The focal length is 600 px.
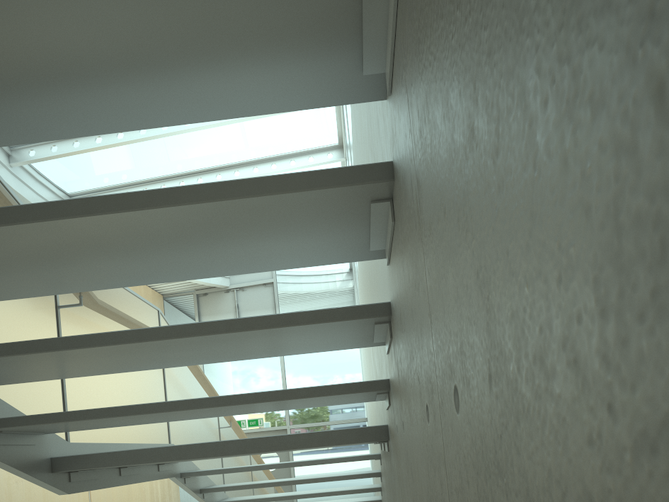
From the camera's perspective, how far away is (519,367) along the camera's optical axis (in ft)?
1.27

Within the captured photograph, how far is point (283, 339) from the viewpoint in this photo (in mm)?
1822

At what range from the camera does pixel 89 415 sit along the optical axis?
2.09 meters

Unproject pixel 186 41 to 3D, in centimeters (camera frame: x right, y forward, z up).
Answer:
(-23, 108, 31)

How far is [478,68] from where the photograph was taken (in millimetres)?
477

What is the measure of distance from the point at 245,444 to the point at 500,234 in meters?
2.31

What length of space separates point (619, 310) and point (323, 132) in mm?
9754

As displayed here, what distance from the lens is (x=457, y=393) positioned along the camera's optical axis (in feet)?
2.09

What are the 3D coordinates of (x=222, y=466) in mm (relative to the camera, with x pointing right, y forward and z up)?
(-1108, 5607, -2057)

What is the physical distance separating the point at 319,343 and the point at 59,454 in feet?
5.02

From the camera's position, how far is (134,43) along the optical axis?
3.50 feet

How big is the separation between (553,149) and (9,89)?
1074mm

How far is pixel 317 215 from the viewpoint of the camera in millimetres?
1366

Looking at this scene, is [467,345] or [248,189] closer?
[467,345]

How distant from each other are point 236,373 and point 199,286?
2.27 meters

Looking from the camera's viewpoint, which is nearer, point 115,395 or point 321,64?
point 321,64

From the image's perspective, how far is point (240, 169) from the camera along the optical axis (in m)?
10.3

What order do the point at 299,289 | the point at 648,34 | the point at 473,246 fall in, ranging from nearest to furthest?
the point at 648,34, the point at 473,246, the point at 299,289

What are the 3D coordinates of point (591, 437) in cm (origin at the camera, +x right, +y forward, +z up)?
(12, 27, -8)

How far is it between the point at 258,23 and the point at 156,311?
3704 millimetres

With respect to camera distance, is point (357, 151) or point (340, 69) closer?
point (340, 69)

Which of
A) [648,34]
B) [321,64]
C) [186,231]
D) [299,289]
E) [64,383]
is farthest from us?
[299,289]

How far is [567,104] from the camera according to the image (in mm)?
299
